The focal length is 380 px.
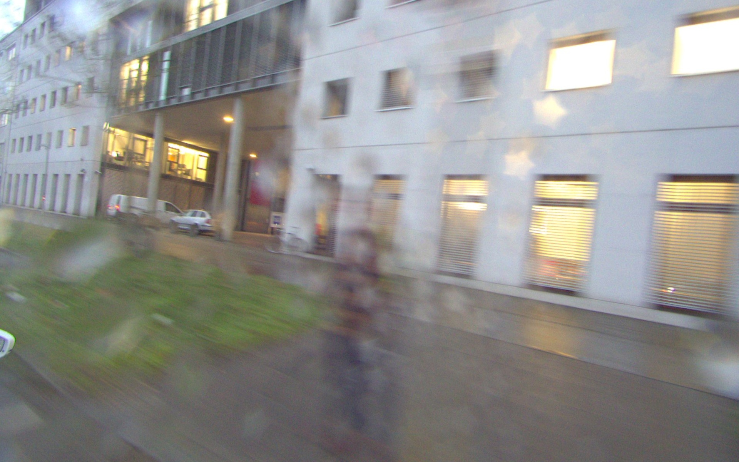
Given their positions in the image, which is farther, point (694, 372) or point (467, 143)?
point (694, 372)

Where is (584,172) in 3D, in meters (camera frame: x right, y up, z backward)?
(5.30, 1.65, -9.43)

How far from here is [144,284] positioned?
622 cm

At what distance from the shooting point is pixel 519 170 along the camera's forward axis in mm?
10320

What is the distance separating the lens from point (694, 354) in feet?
19.4

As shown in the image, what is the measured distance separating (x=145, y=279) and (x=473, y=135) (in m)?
6.20

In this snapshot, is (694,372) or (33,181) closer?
(694,372)

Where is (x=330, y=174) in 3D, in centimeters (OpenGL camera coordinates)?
(-152, 240, -1420)

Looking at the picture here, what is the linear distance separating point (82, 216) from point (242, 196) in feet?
44.7

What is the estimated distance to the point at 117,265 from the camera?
8.13m

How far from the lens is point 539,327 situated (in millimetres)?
6610

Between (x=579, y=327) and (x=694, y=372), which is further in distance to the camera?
(x=579, y=327)

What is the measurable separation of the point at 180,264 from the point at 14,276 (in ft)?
9.74

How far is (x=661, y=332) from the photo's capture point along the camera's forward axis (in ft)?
24.4

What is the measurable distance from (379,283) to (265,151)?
31980 mm

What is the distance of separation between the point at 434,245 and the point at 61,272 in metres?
8.98

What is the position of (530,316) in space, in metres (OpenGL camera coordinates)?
(3.20, -1.45, -7.64)

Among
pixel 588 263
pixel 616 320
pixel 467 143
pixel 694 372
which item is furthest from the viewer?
pixel 588 263

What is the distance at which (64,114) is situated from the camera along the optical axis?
31.0 meters

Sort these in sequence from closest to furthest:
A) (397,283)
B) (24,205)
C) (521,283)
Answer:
1. (397,283)
2. (521,283)
3. (24,205)

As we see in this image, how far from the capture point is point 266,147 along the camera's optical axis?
30.6m

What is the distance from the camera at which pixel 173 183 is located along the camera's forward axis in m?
32.5

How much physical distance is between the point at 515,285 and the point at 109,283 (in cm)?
910
